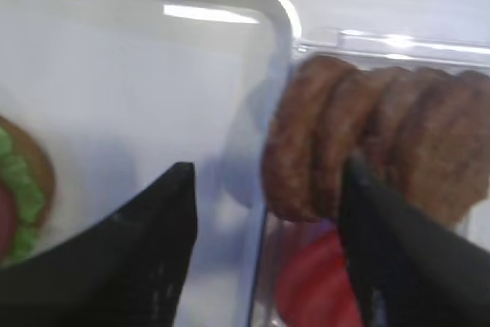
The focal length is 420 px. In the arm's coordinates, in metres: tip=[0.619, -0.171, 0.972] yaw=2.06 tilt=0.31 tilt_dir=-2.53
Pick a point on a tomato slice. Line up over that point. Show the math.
Tomato slice: at (306, 263)
Where the gripper would land: (273, 152)
Gap right in the picture ≈ 0.016 m
Gap up in the picture ≈ -0.061 m
Picture right, in the arm's axes = (cos(yaw), sin(yaw)) = (cos(2.06), sin(2.06)) = (-0.470, 0.883)
Picture up, in the arm's axes = (-sin(yaw), cos(yaw)) = (-0.883, -0.470)
Move = gap right · picture right + gap up · picture up = 0.016 · (-0.470, 0.883) + (-0.061) · (-0.883, -0.470) = (0.046, 0.043) m
New position = tip + move = (0.619, -0.171) + (0.046, 0.043) = (0.665, -0.128) m
Distance to move = √(0.046² + 0.043²) = 0.063 m
Lined up to begin with (within 0.02 m)? 0.063 ≥ 0.02, so no
